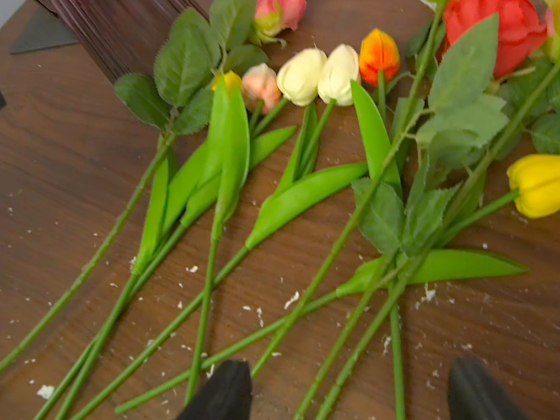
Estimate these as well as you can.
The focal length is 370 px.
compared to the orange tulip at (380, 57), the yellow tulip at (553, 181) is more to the right in this shot.
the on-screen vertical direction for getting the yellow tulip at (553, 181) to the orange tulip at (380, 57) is up
